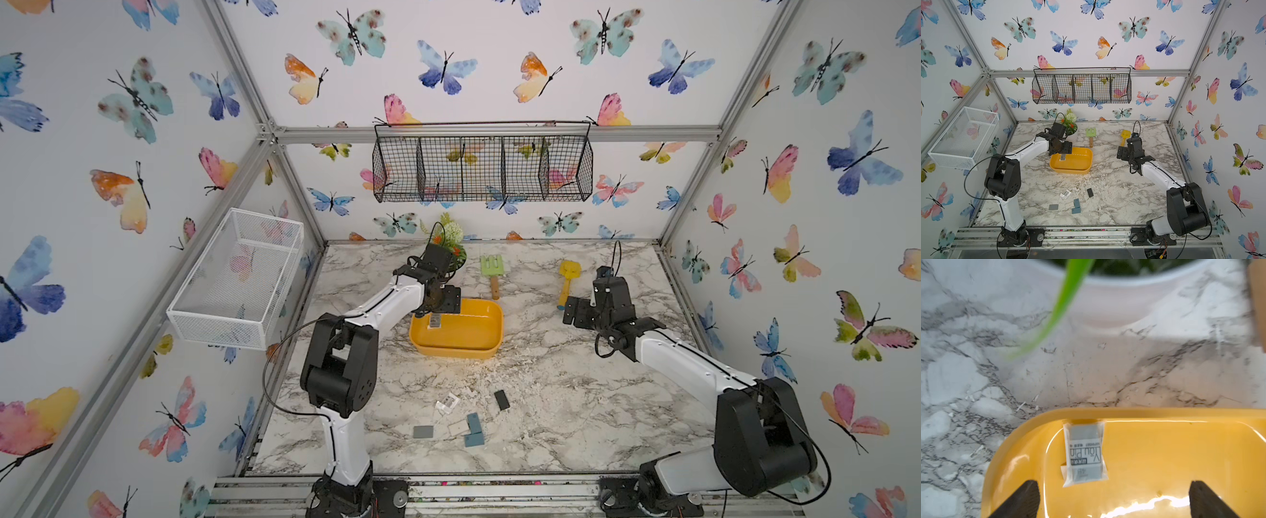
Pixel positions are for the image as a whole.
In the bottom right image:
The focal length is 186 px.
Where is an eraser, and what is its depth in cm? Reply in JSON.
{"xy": [1085, 453], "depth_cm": 16.0}
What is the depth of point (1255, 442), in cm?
17.7
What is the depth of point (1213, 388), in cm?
17.7
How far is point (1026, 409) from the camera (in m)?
0.167
